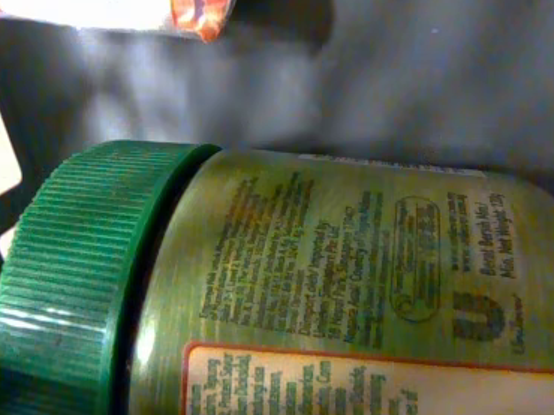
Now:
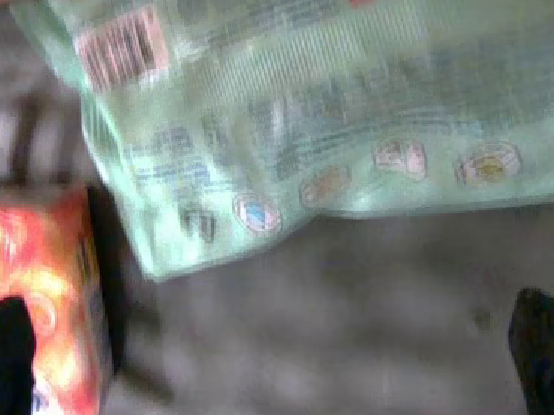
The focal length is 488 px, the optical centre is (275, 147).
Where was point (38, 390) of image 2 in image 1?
out of view
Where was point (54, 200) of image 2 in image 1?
out of view
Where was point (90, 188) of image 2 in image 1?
out of view
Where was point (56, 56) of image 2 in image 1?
out of view
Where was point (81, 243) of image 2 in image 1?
out of view
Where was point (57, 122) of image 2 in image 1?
out of view
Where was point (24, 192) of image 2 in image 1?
out of view
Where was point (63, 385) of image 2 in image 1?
out of view
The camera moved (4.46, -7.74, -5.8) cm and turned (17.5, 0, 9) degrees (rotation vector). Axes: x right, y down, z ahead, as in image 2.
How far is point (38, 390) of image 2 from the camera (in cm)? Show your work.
Same point in image 1: out of view, so can't triangulate
Depth by eye ≈ 14.6 cm
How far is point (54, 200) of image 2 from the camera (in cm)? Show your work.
Same point in image 1: out of view, so can't triangulate
Depth by eye ≈ 14.3 cm
